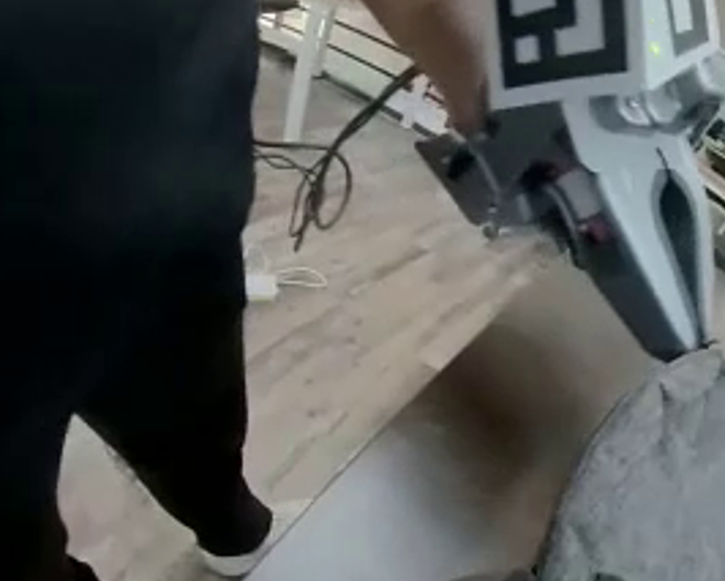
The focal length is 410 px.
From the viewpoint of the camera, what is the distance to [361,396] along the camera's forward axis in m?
1.137

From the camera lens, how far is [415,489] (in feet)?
0.569

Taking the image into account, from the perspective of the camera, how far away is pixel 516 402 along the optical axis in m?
0.217

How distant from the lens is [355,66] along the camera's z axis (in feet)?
9.887

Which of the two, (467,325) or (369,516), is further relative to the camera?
(467,325)

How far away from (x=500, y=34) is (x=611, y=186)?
69 mm

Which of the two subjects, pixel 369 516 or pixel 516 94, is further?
pixel 369 516

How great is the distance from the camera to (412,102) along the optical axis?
273.3 centimetres

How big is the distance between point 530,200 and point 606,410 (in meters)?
0.145

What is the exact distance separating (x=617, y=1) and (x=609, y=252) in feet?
0.309

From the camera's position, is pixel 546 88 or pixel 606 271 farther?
pixel 606 271

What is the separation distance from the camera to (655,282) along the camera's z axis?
142mm

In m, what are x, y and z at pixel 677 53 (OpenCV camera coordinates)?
(0.095, -0.090, 0.108)

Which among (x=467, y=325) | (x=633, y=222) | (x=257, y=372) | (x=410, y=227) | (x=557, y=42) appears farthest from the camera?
(x=410, y=227)

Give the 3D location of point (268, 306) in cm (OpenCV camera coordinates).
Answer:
(-28.3, 4.6, 135.0)

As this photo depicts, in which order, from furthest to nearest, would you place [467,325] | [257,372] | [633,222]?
[467,325], [257,372], [633,222]

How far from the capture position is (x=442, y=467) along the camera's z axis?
0.182m

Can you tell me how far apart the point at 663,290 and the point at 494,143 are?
95 mm

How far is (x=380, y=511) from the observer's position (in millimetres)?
165

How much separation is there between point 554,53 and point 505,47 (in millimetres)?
20

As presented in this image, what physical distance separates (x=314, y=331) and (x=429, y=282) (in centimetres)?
49.0

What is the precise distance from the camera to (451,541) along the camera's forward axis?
0.507ft

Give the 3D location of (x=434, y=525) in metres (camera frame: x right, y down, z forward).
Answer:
(0.024, 0.099, 0.160)
